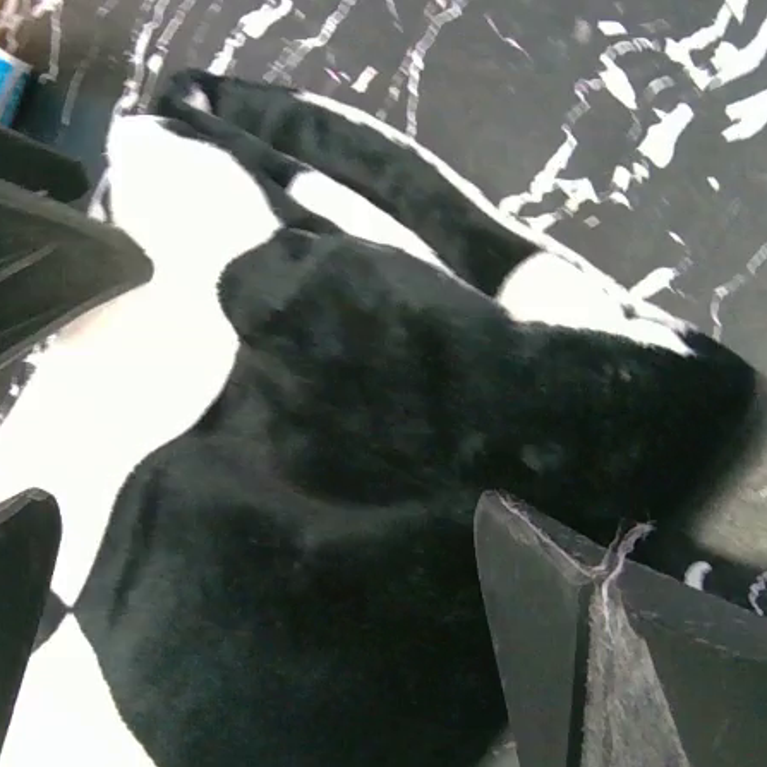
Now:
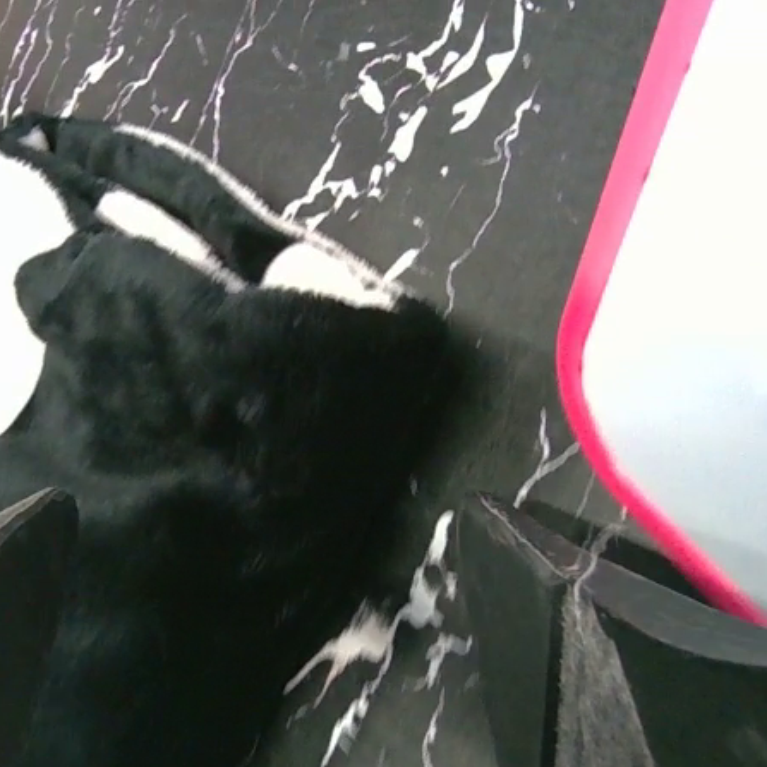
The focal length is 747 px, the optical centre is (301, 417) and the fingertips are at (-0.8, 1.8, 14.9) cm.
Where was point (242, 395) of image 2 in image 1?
[531, 440]
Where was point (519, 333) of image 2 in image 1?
out of view
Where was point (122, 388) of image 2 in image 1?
[366, 412]
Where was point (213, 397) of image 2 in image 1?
[492, 437]
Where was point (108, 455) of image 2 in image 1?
[335, 477]
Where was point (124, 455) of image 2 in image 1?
[354, 479]
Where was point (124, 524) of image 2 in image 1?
[361, 554]
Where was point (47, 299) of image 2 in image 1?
[272, 307]
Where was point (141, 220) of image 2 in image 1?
[356, 215]
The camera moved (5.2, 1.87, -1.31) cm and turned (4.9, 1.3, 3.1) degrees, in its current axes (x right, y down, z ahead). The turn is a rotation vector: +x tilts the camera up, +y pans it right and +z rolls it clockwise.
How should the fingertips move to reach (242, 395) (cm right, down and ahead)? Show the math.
In image 1: (531, 440)
Lens distortion: small
With the camera's turn undone = (531, 440) rotated by (-4.9, -1.3, -3.1) degrees = (516, 492)
Shift in x = 516 - 242 = 274 px
Pixels from centre = 516 - 301 = 215 px
Depth = (focal length * move right - pixels from centre * move ahead) / shift = (747 * 5.2 - 215 * (-1.31)) / 274 = (3884.4 - (-281.65)) / 274 = 4166.05 / 274 = 15.2 cm
Right of the camera = (x - centre x) * depth / focal length = (242 - 301) * 15.2 / 747 = -1.2 cm
Down from the camera = (y - centre y) * depth / focal length = (395 - 417) * 15.2 / 747 = -0.4 cm
Offset = (right, down, depth) - fingertips = (-1.2, -0.4, 15.2) - (-0.8, 1.8, 14.9) = (-0.4, -2.2, 0.3) cm
Would closing now pinch that exact spot? no
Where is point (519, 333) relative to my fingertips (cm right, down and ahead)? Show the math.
In image 1: out of view, so can't triangulate
Depth by eye ~ 17.0 cm
Right of the camera = (x - centre x) * depth / focal length = (519 - 301) * 17.0 / 747 = 5.0 cm
Down from the camera = (y - centre y) * depth / focal length = (333 - 417) * 17.0 / 747 = -1.9 cm
Offset = (right, down, depth) - fingertips = (5.0, -1.9, 17.0) - (-0.8, 1.8, 14.9) = (5.8, -3.7, 2.1) cm
Would closing now pinch that exact spot? no
